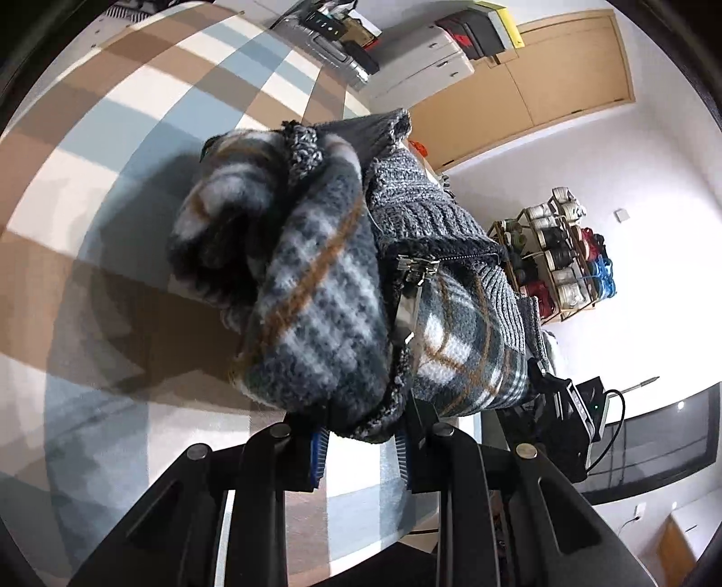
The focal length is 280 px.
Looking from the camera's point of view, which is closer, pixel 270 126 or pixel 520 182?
pixel 270 126

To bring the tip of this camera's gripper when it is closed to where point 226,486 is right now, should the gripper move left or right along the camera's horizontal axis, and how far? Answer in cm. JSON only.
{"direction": "left", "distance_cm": 3.9}

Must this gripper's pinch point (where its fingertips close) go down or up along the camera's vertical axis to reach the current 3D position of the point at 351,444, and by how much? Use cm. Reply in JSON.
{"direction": "down", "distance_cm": 7.4}

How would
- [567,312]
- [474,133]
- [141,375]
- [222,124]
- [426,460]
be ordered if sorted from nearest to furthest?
[426,460] < [141,375] < [222,124] < [567,312] < [474,133]

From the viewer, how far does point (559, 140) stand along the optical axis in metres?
1.55

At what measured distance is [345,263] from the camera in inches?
3.45

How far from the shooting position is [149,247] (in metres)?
0.12

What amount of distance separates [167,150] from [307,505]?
266 millimetres

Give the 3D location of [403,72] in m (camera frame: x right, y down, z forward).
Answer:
(0.223, -1.162, 1.001)

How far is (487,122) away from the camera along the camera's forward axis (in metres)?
1.68

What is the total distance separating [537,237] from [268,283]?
1.71 metres

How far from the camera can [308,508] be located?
0.15m

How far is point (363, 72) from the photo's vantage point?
0.85 m

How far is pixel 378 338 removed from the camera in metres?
0.09

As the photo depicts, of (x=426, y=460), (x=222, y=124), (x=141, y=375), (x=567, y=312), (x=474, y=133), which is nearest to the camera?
(x=426, y=460)

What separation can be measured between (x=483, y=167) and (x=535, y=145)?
55.3 centimetres

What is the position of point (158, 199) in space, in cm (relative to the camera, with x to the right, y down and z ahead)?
(-12.4, -6.7, 13.0)

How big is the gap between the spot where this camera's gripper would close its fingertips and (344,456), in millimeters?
101

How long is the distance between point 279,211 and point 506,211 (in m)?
2.26

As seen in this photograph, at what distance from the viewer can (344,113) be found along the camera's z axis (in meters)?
0.35

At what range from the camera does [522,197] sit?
178.2 centimetres

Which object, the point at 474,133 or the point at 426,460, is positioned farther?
the point at 474,133

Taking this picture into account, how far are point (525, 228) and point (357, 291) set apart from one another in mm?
1817

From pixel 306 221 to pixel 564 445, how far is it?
0.37 meters

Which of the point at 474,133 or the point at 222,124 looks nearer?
the point at 222,124

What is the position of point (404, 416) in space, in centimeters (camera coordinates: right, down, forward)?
(1.6, 3.9, 9.3)

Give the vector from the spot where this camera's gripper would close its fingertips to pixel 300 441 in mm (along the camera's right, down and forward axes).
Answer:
(-18, 7, -53)
